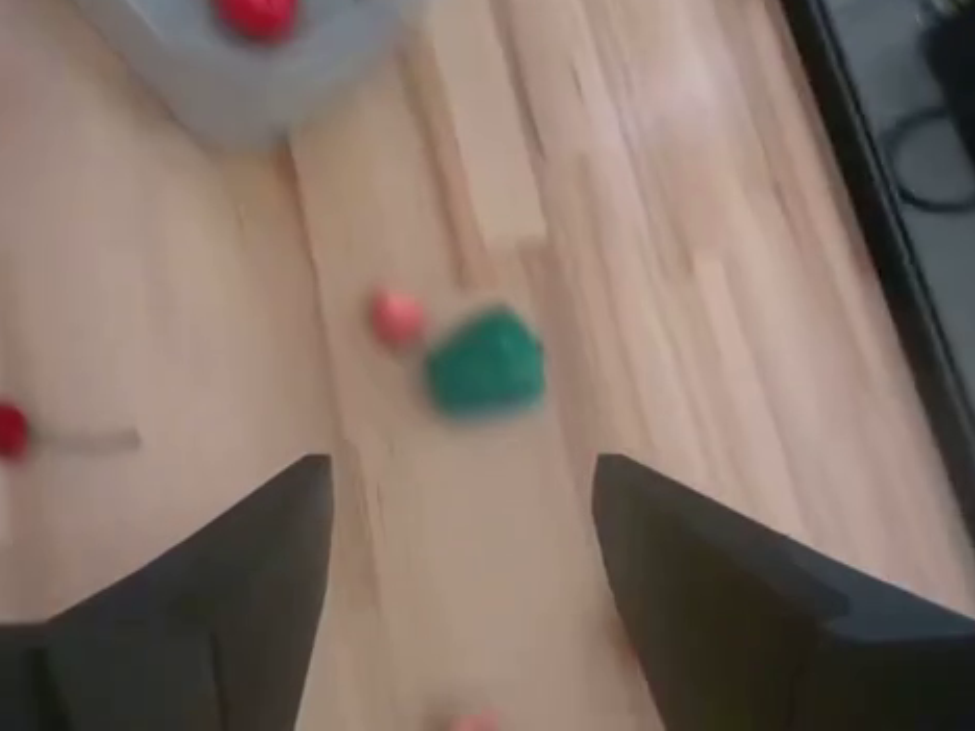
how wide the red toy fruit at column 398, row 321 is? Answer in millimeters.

It measures about 25 millimeters.

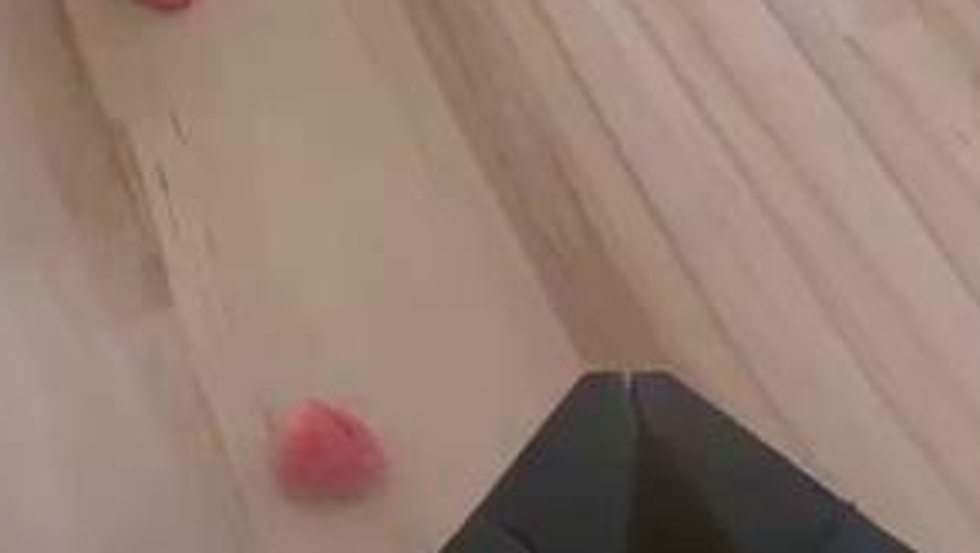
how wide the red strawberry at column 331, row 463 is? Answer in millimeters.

It measures about 28 millimeters.

